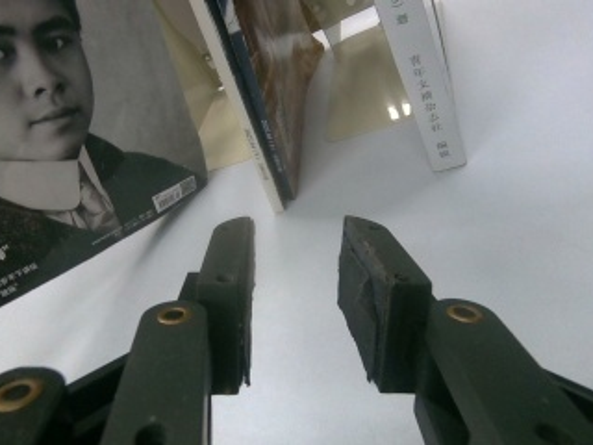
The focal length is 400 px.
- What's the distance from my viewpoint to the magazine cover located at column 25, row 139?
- ~22.3 cm.
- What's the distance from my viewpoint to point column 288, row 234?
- ~24.4 cm.
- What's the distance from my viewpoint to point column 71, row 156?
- ~24.4 cm.
